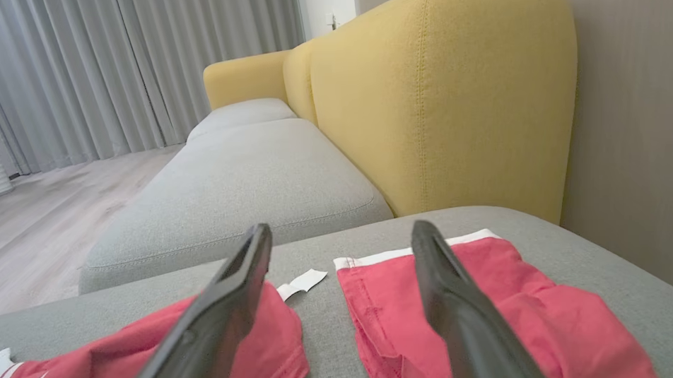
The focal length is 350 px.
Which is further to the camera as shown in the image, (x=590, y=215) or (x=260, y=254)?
(x=590, y=215)

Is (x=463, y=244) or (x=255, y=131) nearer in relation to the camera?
(x=463, y=244)

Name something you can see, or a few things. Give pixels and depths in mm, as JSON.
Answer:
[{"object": "grey seat", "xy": [237, 177], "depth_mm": 751}, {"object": "red shorts", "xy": [544, 328], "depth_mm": 199}]

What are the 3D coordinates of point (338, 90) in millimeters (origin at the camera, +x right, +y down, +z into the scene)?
(4, -278, 1001)

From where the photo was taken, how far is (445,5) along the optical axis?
0.514 m

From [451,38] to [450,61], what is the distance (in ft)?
0.102

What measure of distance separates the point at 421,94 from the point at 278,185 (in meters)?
0.316

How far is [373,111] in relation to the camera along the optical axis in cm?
70.8

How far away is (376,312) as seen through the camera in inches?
9.16

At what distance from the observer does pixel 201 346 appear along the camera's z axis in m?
0.065

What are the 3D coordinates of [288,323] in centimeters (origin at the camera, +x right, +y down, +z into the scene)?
(-3.5, 10.0, 25.3)

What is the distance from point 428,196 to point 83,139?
3.675m

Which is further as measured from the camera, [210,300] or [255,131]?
[255,131]

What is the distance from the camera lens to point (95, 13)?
9.792ft

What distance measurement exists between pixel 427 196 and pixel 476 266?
322mm

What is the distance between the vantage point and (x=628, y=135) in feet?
1.753

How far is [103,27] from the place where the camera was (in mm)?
3023

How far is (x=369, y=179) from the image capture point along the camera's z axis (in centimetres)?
79.4
